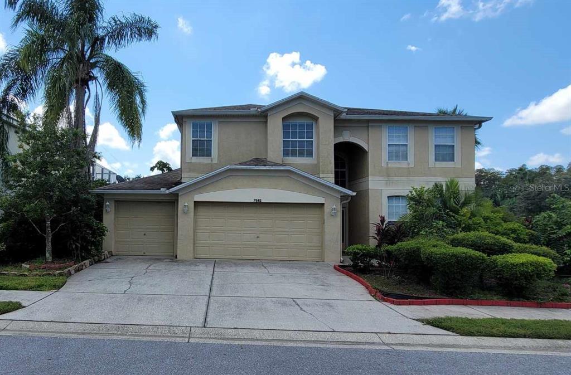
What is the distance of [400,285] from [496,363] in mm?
4932

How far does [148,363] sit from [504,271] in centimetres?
830

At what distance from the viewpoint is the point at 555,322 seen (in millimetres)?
7266

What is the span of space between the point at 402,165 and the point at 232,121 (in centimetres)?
790

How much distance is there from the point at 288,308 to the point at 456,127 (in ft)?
42.3

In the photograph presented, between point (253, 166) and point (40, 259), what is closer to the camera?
point (40, 259)

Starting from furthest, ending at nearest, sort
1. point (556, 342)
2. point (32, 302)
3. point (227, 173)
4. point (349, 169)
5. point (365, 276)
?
point (349, 169) → point (227, 173) → point (365, 276) → point (32, 302) → point (556, 342)

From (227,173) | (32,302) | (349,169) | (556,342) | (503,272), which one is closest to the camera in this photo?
(556,342)

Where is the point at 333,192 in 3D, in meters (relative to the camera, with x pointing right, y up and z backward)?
(1.84, -0.19, -14.04)

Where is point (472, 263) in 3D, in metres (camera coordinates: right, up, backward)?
(4.57, -1.87, -9.03)

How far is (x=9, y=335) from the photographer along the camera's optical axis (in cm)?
590

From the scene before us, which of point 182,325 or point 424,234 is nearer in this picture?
point 182,325

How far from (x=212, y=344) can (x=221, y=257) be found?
814 cm

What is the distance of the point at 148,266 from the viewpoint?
12.0 metres

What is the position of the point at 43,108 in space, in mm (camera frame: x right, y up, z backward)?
(-9366, 3046, -14273)

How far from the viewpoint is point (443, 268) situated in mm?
9125

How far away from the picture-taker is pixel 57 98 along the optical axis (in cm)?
1383

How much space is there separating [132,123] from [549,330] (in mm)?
14842

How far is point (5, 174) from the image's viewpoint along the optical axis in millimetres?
11266

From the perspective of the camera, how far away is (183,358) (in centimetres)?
509

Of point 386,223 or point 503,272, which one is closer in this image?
point 503,272

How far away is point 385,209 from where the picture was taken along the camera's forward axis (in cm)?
1652

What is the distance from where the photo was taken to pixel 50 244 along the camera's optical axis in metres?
11.3
